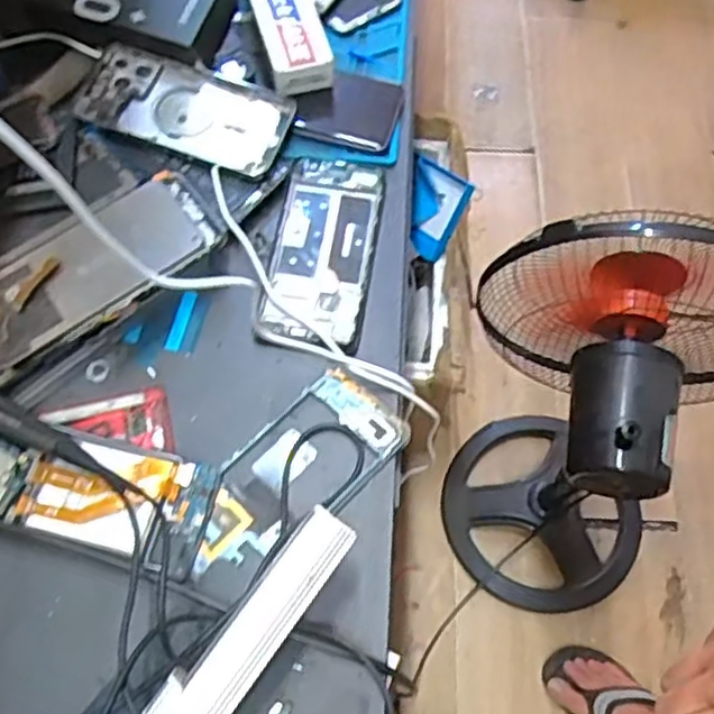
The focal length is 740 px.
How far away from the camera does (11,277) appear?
0.492 meters

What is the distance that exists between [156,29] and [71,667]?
1.492ft

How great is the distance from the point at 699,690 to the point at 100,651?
0.338 metres

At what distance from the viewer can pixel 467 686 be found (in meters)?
1.135

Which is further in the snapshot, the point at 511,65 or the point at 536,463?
the point at 511,65

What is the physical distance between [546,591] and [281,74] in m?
0.927

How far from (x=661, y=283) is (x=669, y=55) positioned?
1112 millimetres

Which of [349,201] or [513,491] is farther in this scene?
[513,491]

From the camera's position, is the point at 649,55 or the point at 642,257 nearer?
the point at 642,257

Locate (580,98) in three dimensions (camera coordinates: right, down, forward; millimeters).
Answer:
(491, -567, 1615)

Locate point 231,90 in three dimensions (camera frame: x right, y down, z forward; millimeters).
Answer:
(-98, -209, 578)

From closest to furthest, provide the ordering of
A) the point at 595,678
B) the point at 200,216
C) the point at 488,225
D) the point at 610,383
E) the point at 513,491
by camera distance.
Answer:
the point at 200,216 < the point at 610,383 < the point at 595,678 < the point at 513,491 < the point at 488,225

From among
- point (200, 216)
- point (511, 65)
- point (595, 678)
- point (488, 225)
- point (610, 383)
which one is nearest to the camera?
point (200, 216)

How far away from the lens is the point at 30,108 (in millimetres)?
575

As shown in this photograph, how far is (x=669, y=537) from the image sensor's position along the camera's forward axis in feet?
4.010

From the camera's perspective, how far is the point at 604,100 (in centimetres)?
162.2

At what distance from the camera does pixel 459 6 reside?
5.643 ft

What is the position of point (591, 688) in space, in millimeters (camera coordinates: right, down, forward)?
(345, 489, 1088)

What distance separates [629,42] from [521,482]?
1.113 meters

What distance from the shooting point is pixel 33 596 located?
44.0 centimetres

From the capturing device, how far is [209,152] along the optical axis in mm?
559

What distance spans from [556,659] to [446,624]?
6.77 inches

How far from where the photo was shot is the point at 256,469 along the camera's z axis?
0.472 m
